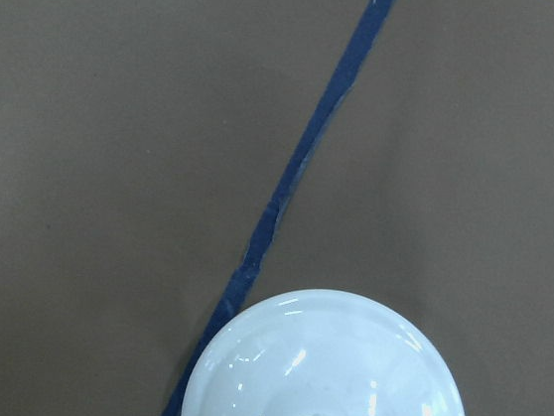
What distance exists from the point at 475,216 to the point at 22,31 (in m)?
0.21

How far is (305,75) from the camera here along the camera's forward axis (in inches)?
7.78

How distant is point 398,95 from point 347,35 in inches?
1.34

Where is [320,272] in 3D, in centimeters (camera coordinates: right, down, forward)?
(1.8, 2.7, 18.9)

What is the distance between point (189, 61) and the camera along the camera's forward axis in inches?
7.99

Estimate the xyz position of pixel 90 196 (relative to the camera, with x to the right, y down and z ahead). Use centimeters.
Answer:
(-8.0, -0.5, 20.0)

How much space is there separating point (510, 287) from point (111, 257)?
165 millimetres

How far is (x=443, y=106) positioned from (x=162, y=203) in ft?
0.41

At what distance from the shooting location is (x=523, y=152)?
188 mm

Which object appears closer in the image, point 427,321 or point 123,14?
point 427,321

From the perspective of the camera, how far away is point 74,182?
0.659 feet

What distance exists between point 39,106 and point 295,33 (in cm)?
11.7

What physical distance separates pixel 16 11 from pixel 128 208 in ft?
0.34

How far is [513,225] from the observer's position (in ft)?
0.61

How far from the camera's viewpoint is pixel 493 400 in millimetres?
180

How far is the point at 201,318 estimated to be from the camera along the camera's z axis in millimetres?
191

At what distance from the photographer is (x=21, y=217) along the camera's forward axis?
200mm

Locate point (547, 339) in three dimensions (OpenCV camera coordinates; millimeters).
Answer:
(108, 52, 181)

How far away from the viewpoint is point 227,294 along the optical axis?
7.54 inches

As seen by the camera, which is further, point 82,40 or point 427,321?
point 82,40
